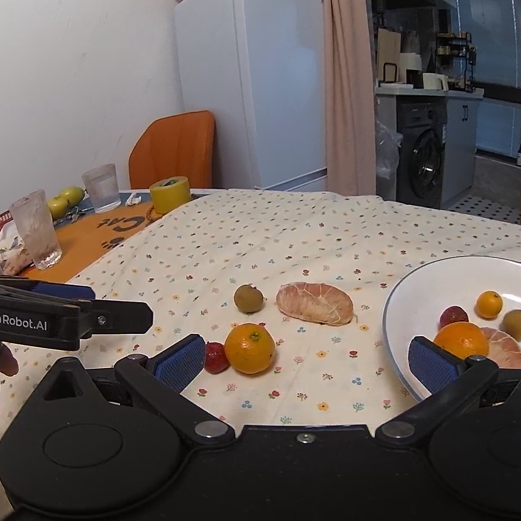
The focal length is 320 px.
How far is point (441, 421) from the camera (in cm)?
5.8
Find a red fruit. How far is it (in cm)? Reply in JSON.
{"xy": [214, 358], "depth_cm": 23.3}
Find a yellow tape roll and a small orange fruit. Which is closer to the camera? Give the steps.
Yellow tape roll: pixel (169, 194), depth ≈ 54.5 cm
Small orange fruit: pixel (250, 346), depth ≈ 22.5 cm
Comparison: 22.5 < 54.5
Closer to the camera: small orange fruit
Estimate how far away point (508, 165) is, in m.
2.112
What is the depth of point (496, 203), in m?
2.292
